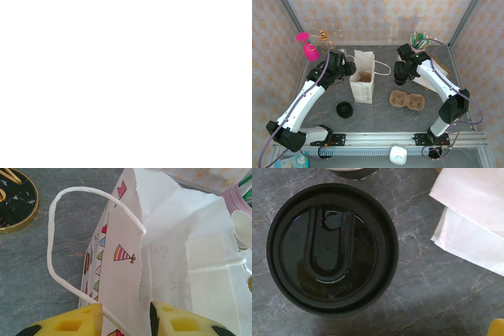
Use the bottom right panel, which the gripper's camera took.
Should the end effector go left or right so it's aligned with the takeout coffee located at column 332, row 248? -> Left.
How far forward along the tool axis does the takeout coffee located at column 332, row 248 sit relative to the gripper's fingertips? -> Approx. 6.8 cm.
